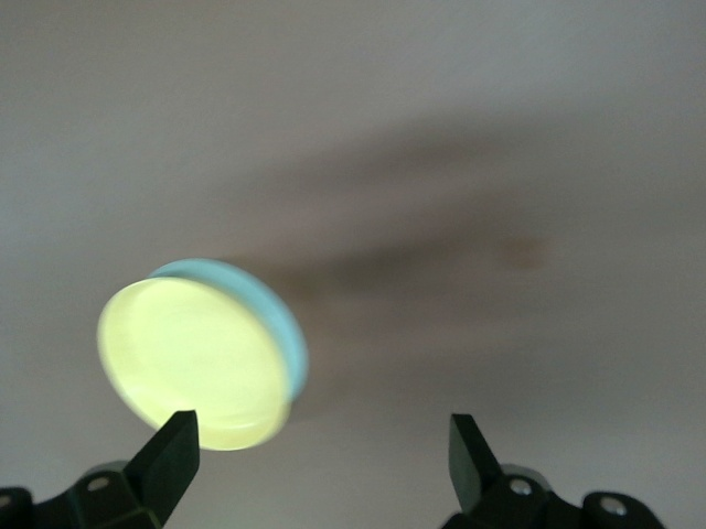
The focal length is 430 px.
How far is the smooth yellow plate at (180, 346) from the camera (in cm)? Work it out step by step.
Actual size ≈ 18.4 cm
Opposite edges: (99, 322), (287, 399)
Apparent size = √((287 - 99)² + (399 - 322)²) = 203 px
Distance from the camera = focal length · actual size / apparent size = 430 · 18.4 / 203 = 39.0 cm
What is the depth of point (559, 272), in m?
0.310
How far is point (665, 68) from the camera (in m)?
0.249
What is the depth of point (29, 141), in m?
0.380
